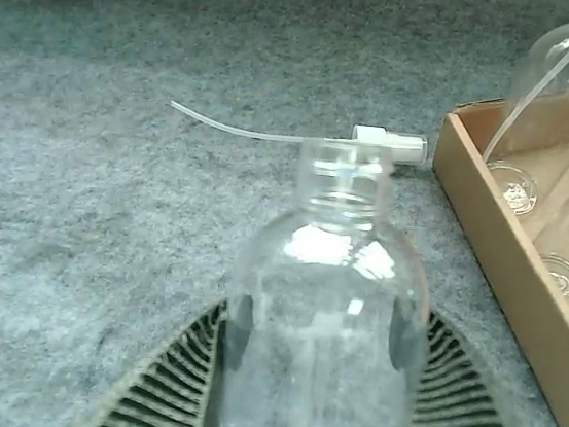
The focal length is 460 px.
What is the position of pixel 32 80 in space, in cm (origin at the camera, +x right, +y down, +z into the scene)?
(-16.8, -8.8, 31.9)

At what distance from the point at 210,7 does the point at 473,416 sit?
0.352 metres

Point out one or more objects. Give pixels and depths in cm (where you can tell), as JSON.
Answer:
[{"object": "box wall", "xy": [498, 249], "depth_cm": 21.2}, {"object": "clear open-necked bottle", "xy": [323, 280]}]

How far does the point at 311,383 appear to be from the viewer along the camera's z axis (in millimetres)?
117

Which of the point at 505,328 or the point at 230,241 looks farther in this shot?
the point at 230,241

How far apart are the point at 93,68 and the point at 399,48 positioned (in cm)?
21.6

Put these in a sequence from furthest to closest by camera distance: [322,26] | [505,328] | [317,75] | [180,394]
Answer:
[322,26] → [317,75] → [505,328] → [180,394]

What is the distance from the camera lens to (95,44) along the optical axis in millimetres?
342

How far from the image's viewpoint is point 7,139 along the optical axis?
0.287 metres

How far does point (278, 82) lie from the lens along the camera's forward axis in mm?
318

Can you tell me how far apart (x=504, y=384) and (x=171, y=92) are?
0.257 meters

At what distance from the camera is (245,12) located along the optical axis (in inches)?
14.39

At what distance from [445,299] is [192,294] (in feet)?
0.401

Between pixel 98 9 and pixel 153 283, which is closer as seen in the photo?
pixel 153 283

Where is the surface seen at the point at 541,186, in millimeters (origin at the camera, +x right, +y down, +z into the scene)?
(134, -14, 238)

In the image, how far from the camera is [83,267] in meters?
0.235

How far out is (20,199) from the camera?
26.0cm

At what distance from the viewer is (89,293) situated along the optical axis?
0.227 meters
